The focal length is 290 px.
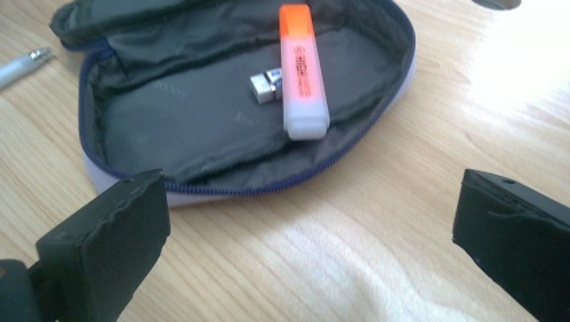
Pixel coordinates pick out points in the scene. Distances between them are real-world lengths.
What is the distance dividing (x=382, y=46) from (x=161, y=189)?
0.649 feet

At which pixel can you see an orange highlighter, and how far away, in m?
(301, 71), 0.176 m

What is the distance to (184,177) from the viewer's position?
159 mm

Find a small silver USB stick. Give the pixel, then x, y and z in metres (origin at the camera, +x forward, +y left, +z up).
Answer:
[266,86], at (0.189, 0.011, 0.048)

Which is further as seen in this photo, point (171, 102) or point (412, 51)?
point (171, 102)

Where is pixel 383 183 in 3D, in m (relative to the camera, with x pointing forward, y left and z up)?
(0.172, -0.059, -0.013)

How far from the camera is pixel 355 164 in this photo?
179 millimetres

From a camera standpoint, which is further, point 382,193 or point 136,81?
point 136,81

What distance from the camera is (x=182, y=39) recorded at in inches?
8.45

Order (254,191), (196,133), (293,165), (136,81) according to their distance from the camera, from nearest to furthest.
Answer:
1. (254,191)
2. (293,165)
3. (196,133)
4. (136,81)

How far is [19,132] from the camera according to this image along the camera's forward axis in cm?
19.1

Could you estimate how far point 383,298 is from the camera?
14.0 cm

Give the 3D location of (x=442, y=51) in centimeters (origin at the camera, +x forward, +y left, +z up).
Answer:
(23.6, -12.9, 8.9)

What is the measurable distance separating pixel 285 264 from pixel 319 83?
10.2cm

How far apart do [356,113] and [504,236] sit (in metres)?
0.12

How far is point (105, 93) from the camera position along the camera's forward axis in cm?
19.4

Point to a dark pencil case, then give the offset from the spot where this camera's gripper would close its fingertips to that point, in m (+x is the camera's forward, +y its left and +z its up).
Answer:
(229, 126), offset (0.071, 0.043, 0.028)

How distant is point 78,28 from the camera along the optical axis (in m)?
0.19

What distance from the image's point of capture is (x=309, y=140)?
0.17m

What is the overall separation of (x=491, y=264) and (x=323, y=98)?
0.12 m
